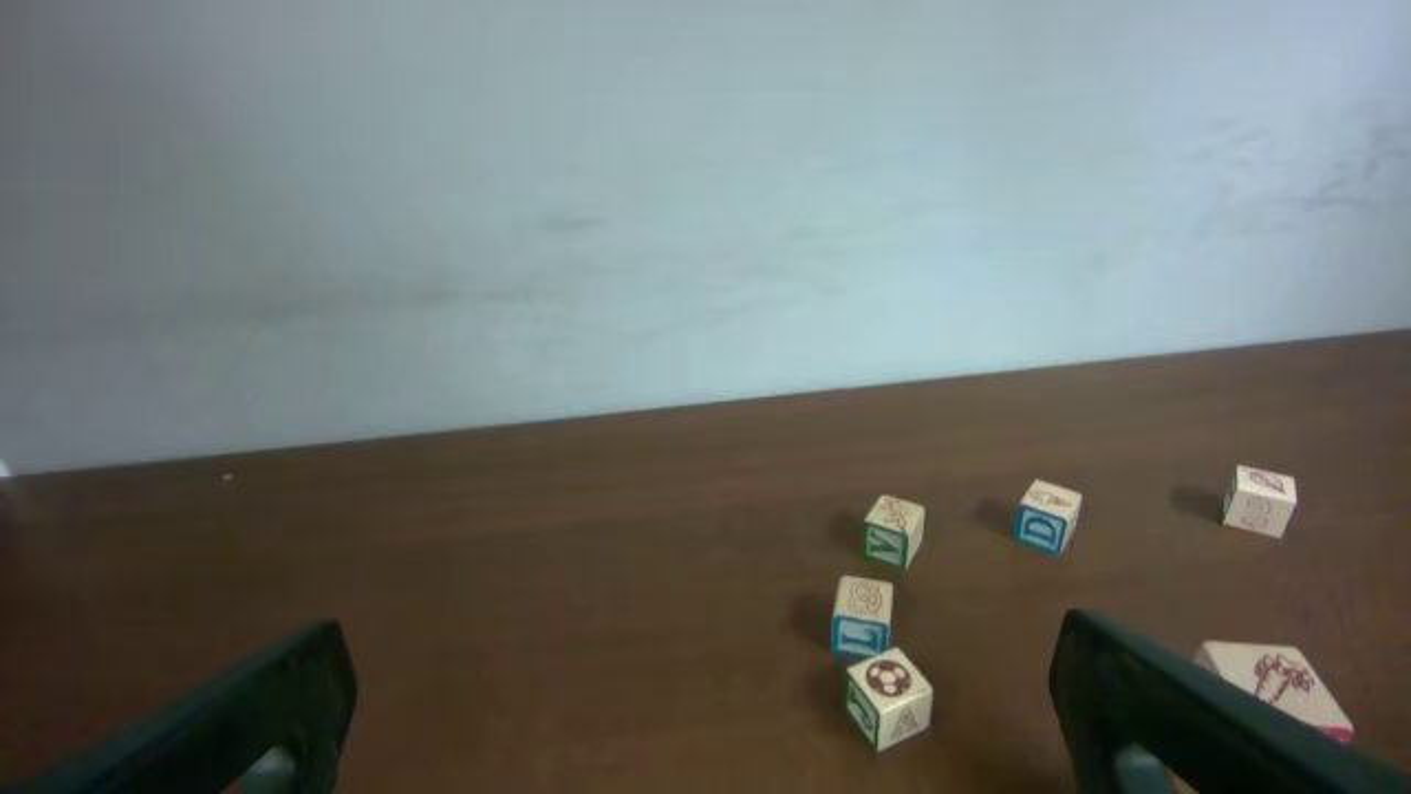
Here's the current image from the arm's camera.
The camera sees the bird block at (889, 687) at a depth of 0.34 meters.
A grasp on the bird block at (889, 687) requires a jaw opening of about 0.04 meters.
